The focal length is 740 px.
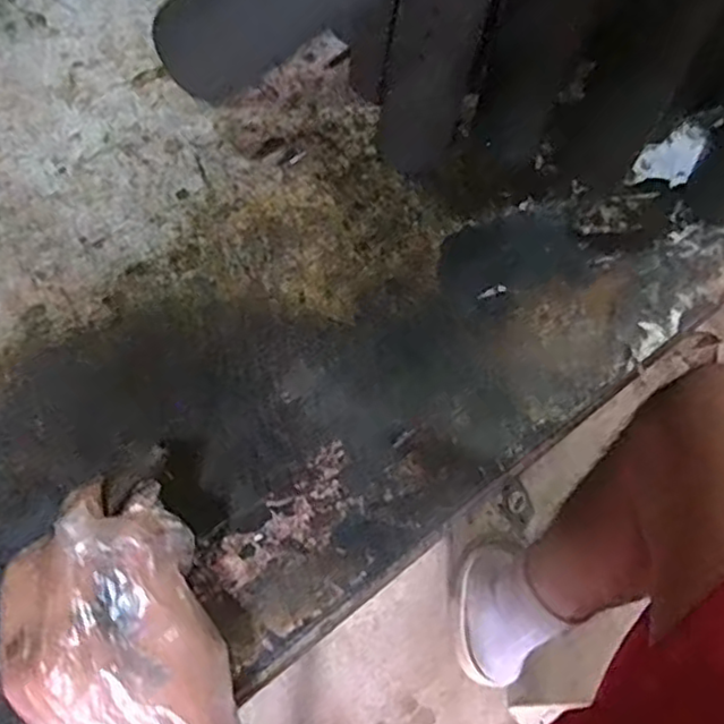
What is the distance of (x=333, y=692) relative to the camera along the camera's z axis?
87.4 cm

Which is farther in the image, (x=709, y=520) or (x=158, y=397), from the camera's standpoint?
(x=709, y=520)

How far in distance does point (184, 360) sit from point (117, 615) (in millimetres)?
207

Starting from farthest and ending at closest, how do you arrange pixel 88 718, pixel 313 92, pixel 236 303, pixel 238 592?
pixel 313 92 > pixel 236 303 > pixel 238 592 > pixel 88 718

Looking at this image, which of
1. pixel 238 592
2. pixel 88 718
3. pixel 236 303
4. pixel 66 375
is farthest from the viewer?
pixel 236 303

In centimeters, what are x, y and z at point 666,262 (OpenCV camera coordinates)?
(21.7, -7.1, 54.5)

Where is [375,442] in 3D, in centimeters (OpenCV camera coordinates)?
(0.8, 4.8, 44.6)

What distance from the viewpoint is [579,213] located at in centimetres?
56.1

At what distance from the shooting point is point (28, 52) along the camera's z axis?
58.6 cm

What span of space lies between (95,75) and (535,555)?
0.587 meters

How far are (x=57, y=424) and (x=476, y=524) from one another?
618 mm

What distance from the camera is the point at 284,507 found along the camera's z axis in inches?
16.50

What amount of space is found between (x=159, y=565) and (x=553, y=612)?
1.816 ft

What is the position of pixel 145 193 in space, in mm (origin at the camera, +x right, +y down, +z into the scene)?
(-156, -121, 529)

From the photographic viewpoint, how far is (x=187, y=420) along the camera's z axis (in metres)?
0.441

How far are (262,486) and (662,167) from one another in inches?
15.94

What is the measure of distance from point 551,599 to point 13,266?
578mm

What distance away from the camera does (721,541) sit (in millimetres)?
509

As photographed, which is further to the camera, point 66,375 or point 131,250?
point 131,250

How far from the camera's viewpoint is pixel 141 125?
565 millimetres

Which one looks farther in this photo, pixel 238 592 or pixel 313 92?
pixel 313 92

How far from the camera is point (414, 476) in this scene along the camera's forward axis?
436 mm

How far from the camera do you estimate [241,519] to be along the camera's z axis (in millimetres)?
412
